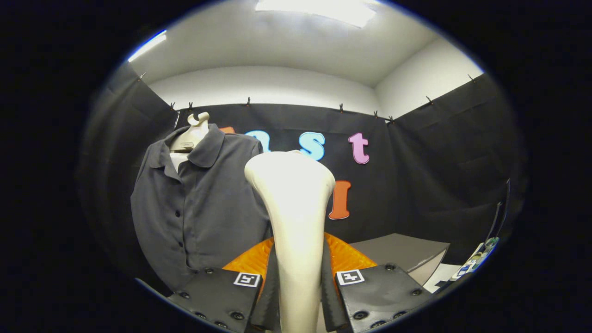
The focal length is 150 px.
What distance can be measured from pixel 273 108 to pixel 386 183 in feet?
4.047

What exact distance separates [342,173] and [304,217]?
3.475 ft

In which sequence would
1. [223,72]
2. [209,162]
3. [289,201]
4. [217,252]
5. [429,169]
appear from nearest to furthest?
[289,201] → [217,252] → [209,162] → [429,169] → [223,72]

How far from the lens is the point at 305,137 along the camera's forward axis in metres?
1.146

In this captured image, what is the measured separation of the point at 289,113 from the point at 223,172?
103.1 centimetres

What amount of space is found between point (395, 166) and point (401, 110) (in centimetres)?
109.2

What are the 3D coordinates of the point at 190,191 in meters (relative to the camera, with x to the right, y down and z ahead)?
(-0.260, 0.050, 0.287)

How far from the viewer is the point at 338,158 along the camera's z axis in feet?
3.756

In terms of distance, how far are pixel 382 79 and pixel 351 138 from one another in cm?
187.8

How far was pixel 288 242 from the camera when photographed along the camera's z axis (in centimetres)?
10.1

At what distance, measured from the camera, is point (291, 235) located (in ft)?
0.344

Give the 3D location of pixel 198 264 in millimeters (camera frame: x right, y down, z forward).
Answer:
(-249, 255, 233)

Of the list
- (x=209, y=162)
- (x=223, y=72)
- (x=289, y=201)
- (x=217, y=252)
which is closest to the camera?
(x=289, y=201)

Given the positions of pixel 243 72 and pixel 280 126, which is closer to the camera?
pixel 280 126

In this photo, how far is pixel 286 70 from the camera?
1.829m

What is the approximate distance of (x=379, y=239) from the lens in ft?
1.776

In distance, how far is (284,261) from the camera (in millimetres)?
92

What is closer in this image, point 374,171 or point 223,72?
point 374,171

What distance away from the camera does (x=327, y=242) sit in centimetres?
11.6

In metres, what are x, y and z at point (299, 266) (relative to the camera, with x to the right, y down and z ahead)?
(-0.001, 0.076, 0.087)

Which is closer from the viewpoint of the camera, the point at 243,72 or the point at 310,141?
the point at 310,141

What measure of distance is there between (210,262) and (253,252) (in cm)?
28.8

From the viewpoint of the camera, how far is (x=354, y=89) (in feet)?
6.585
